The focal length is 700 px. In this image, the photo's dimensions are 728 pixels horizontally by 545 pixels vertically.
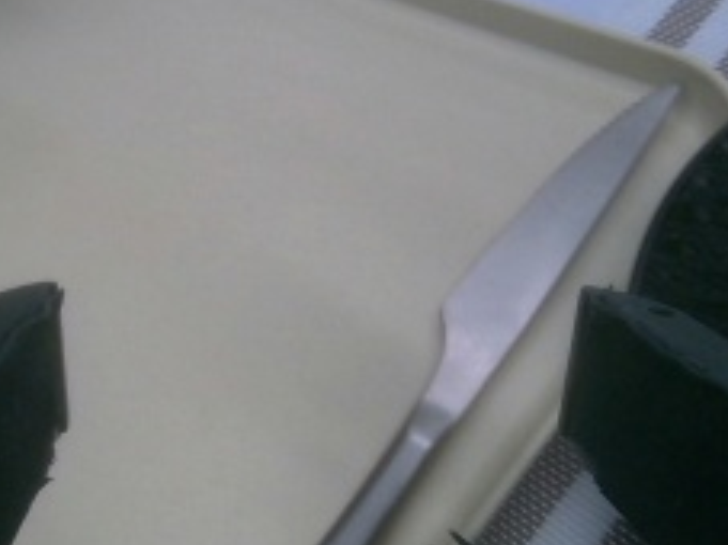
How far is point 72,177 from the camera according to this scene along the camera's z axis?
9.67 inches

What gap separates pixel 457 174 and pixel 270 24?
0.106 m

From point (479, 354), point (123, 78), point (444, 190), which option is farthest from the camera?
point (123, 78)

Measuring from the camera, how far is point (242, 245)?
0.220 meters

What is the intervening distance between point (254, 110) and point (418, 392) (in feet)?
0.398

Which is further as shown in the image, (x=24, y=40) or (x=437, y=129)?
(x=24, y=40)

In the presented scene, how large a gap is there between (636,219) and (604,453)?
0.122m

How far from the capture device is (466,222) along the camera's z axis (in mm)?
213

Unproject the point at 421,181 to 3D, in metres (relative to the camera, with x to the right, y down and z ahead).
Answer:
(0.017, -0.028, 0.223)

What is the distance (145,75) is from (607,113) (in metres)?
0.168

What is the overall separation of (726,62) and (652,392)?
17.9cm

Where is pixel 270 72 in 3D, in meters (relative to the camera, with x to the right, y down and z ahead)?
(-0.035, -0.075, 0.258)

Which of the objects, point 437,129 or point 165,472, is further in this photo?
point 437,129

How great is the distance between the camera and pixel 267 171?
234 millimetres

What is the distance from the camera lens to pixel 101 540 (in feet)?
0.587

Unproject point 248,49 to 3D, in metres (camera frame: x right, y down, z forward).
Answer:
(-0.045, -0.086, 0.266)

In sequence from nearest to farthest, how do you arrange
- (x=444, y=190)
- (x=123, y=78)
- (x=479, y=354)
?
(x=479, y=354) → (x=444, y=190) → (x=123, y=78)

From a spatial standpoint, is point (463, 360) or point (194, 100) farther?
point (194, 100)

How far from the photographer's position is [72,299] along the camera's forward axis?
219mm

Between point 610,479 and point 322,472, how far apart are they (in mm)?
98

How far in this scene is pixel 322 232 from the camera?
0.218 meters

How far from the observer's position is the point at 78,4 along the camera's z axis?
300mm

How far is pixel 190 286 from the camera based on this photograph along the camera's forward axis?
21.5cm
